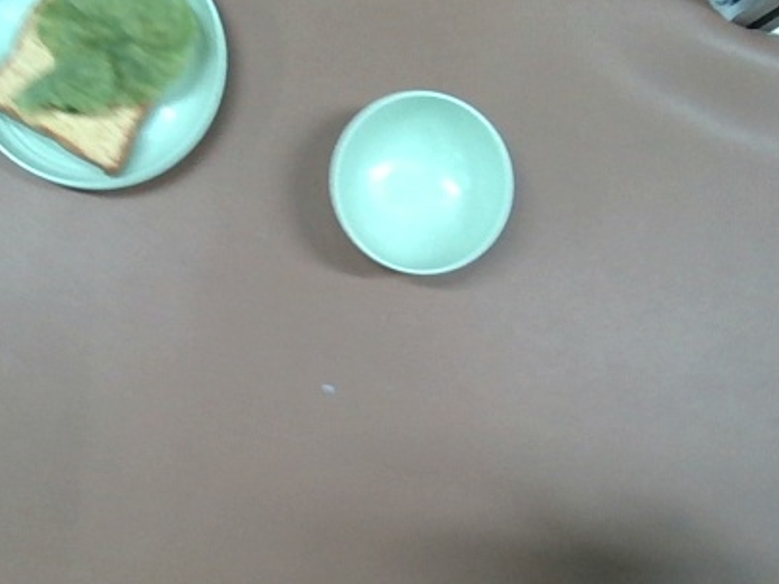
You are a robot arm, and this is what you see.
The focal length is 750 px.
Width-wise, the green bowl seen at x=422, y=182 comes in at 14 centimetres.
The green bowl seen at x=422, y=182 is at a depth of 60 centimetres.
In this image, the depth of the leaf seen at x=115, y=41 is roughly 55 centimetres.
